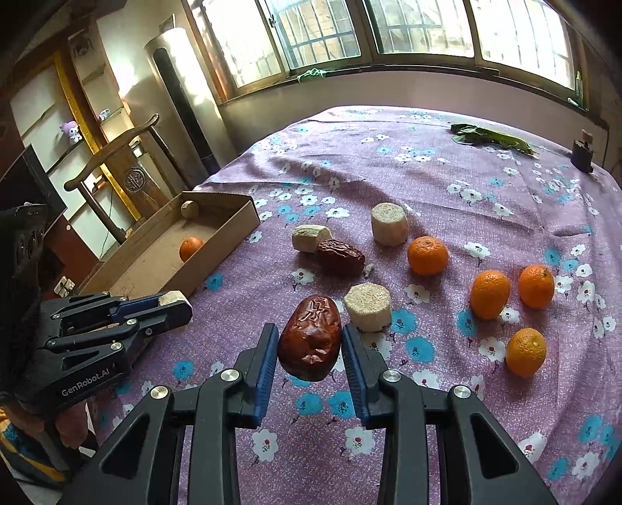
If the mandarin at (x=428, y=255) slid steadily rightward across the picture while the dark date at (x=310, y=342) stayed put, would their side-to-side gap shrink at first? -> no
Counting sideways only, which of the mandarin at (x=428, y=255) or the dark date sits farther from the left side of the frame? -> the mandarin
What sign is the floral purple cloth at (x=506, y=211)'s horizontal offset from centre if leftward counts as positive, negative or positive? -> negative
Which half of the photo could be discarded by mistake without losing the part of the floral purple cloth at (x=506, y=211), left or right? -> left
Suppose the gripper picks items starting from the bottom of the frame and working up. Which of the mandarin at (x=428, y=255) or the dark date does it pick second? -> the mandarin
